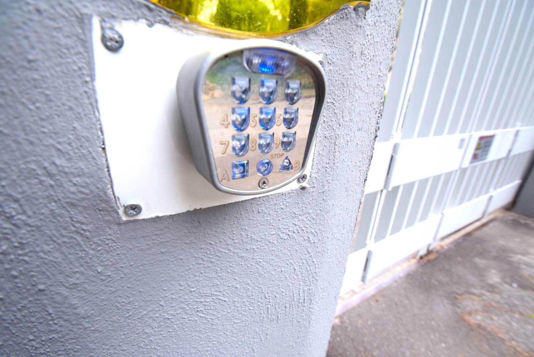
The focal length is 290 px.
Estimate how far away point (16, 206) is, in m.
0.17
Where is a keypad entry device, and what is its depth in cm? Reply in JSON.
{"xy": [251, 113], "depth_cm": 19.8}
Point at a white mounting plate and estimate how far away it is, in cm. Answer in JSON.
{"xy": [153, 119], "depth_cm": 18.9}
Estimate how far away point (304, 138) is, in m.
0.23
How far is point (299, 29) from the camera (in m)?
0.23
